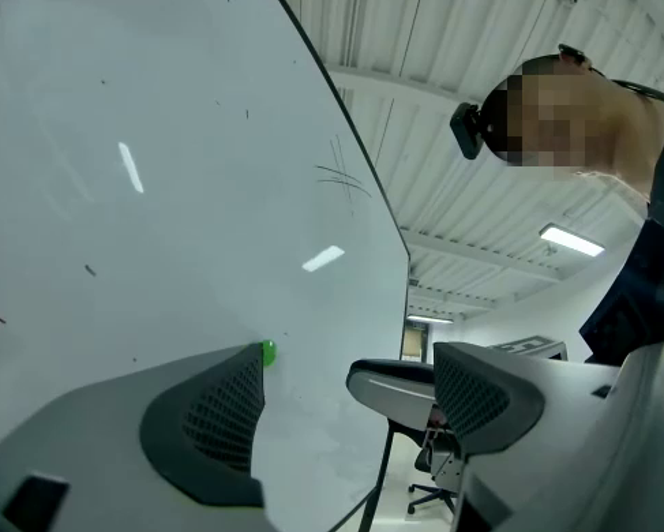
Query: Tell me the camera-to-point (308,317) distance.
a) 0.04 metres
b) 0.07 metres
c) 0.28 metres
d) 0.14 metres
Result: c)
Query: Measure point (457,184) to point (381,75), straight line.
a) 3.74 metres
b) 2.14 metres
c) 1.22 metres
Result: c)
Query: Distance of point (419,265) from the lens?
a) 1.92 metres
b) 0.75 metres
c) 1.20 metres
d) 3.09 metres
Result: d)
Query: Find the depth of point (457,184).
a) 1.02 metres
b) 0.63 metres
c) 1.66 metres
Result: c)
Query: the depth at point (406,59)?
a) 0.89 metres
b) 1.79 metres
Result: a)
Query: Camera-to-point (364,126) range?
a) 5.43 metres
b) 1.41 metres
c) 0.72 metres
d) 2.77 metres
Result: b)
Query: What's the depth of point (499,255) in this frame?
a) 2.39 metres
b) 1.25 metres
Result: a)
